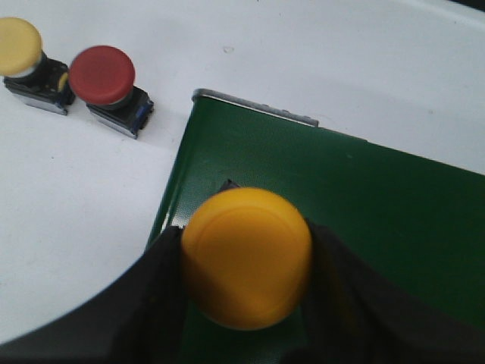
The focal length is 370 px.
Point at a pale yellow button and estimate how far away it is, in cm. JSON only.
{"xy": [19, 45], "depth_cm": 21.9}
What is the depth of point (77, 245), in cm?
26.8
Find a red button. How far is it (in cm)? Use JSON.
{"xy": [101, 73], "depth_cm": 22.0}
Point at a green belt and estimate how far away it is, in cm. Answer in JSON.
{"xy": [363, 198], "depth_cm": 22.4}
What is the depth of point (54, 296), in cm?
26.0
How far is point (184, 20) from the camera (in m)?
0.317
